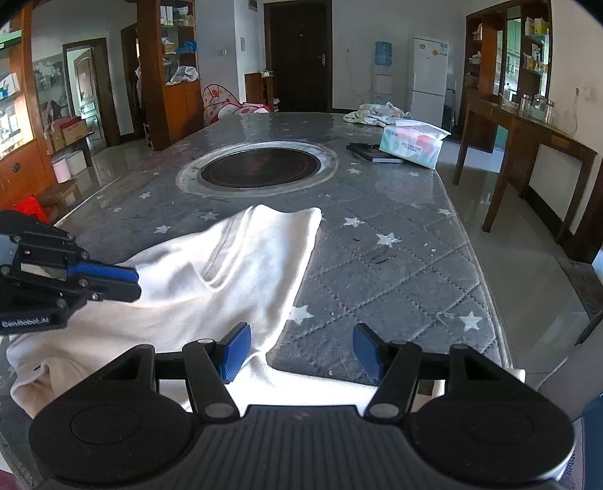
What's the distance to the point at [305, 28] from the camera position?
322.8 cm

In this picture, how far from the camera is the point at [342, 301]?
24.4 cm

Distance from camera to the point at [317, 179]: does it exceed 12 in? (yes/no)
yes

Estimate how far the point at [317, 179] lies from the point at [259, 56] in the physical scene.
430.8 cm

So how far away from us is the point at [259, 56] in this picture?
345.1 cm

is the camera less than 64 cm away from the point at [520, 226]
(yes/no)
no

